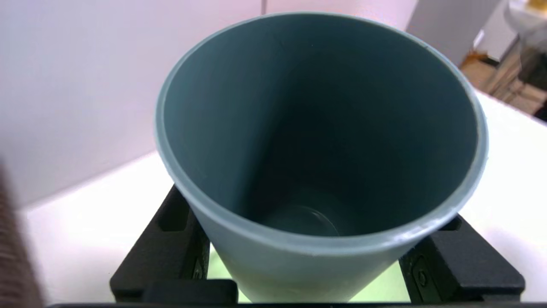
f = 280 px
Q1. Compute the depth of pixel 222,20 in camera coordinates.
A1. Estimated at 31.2 cm.

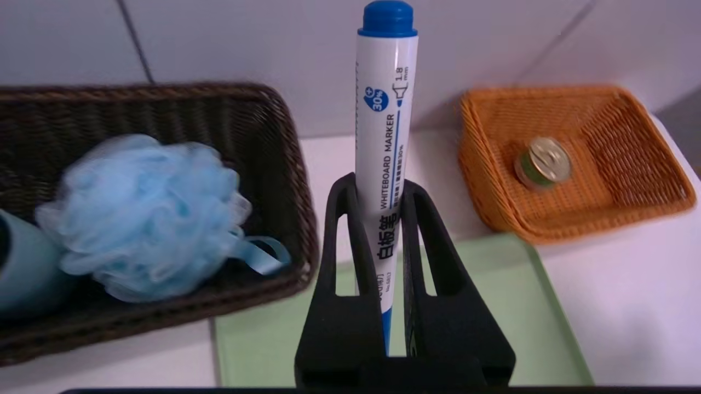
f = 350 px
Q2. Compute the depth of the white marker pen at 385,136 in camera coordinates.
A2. Estimated at 8.3 cm.

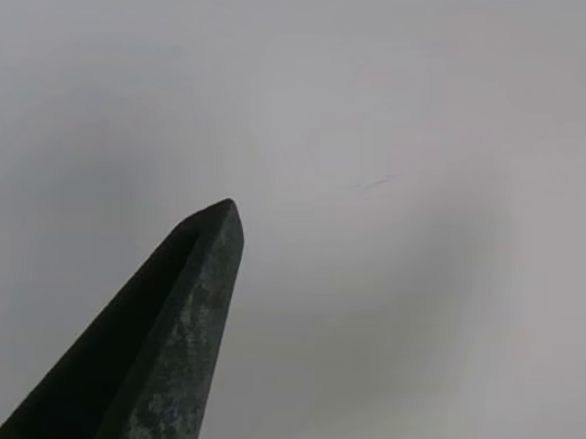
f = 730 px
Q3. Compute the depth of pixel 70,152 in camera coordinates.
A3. Estimated at 28.4 cm.

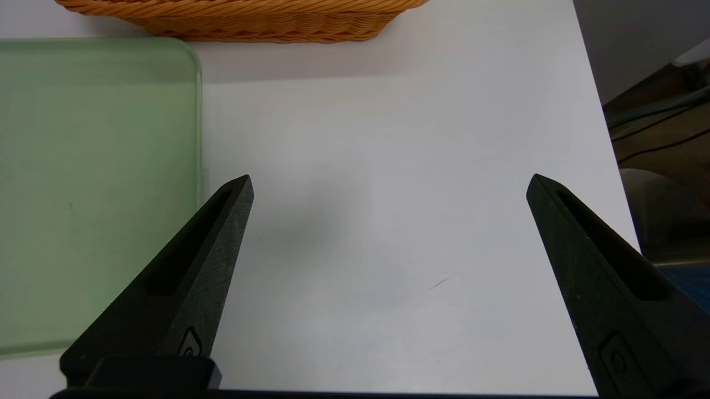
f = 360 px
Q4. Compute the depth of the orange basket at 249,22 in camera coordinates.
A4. Estimated at 31.3 cm.

